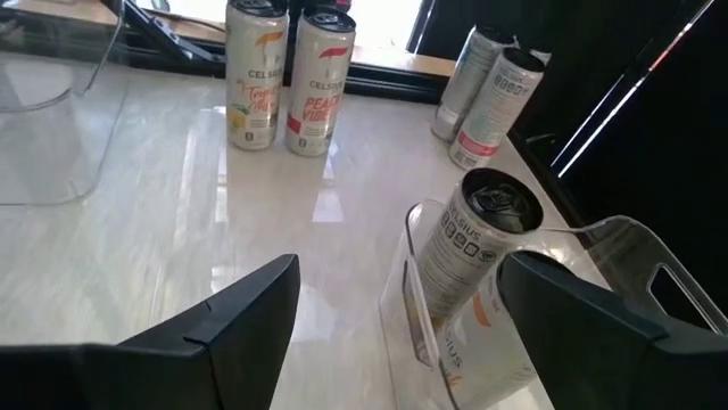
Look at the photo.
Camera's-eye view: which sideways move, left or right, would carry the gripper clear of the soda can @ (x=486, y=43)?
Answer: left
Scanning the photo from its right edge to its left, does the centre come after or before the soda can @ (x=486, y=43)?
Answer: after
